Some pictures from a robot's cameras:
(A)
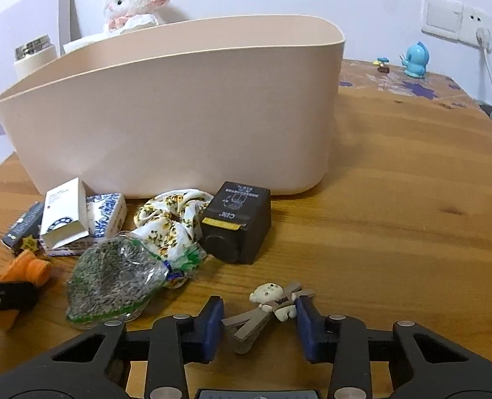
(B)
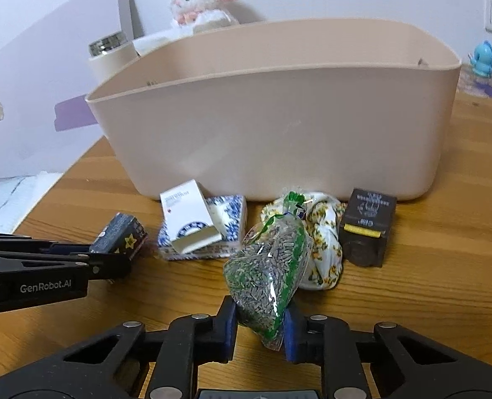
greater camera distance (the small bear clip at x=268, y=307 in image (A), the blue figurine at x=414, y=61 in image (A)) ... the blue figurine
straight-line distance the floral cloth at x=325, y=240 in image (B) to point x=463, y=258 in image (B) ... 10.8 cm
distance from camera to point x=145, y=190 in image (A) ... 23.1 cm
